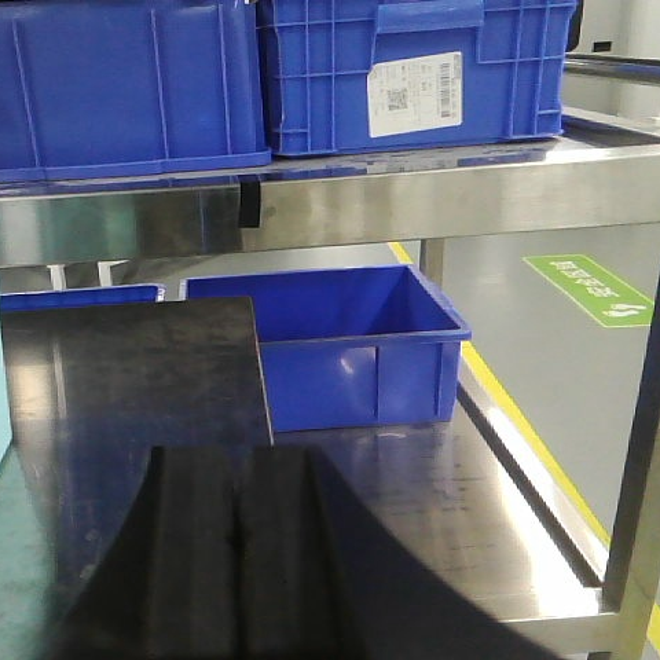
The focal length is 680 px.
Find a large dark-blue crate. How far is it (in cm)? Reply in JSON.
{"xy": [363, 74], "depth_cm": 71.4}
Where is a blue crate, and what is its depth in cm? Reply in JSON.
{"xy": [360, 343], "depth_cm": 106.7}
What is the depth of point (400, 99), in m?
0.725
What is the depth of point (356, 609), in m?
0.073
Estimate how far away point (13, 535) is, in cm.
33.6
